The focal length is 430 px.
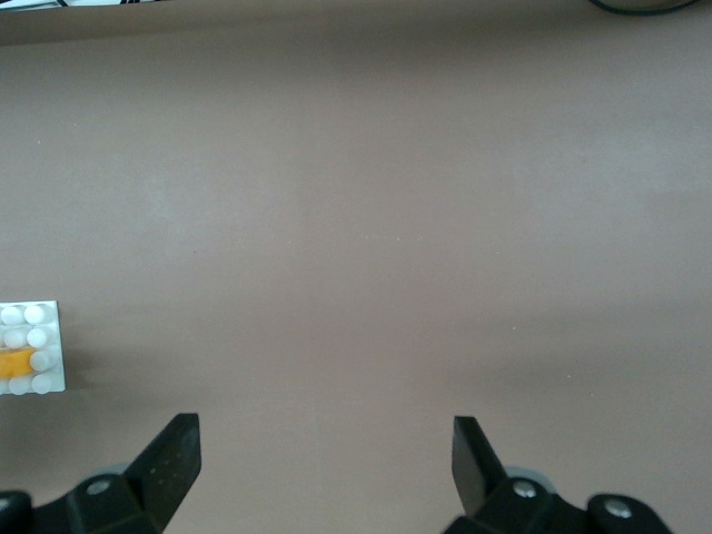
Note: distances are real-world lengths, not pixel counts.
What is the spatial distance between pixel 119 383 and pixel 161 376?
61 millimetres

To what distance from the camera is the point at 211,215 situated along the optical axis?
1.903 feet

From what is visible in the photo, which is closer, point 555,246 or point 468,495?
point 468,495

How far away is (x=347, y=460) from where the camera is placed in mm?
595

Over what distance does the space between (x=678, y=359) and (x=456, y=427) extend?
0.573m

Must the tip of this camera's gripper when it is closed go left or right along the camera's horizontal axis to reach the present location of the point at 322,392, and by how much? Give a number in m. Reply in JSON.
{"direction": "left", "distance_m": 0.040}

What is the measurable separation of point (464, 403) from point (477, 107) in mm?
397

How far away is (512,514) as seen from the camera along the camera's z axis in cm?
9.5

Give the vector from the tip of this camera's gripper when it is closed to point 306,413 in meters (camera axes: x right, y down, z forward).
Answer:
(-0.061, 0.139, 0.429)

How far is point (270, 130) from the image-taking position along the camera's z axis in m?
0.572

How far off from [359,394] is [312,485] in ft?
0.484

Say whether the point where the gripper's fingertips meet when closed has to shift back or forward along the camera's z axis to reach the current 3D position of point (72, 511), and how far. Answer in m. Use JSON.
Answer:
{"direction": "back", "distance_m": 0.066}

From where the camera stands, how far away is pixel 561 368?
58.0 cm

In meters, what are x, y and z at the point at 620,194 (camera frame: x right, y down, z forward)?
(0.346, -0.099, 0.565)

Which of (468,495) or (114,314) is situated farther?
(114,314)

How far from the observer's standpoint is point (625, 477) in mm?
585

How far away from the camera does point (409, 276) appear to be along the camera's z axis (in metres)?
0.578

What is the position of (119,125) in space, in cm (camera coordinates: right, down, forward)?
(-32.3, -19.4, 57.6)

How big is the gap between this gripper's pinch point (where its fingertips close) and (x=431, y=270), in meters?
0.431

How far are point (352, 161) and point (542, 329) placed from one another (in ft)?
1.117

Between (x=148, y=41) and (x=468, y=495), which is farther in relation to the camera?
(x=148, y=41)

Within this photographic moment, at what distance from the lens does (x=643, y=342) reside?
57.5 cm

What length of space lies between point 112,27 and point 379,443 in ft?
2.188

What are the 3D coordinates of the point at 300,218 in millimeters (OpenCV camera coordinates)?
(-77, -67, 577)

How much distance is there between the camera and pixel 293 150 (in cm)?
57.2
